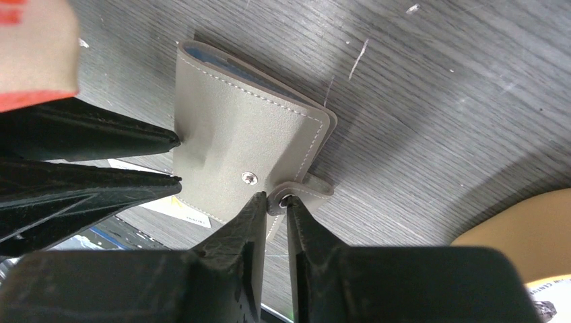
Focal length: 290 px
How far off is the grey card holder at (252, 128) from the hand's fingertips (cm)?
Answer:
4.1 cm
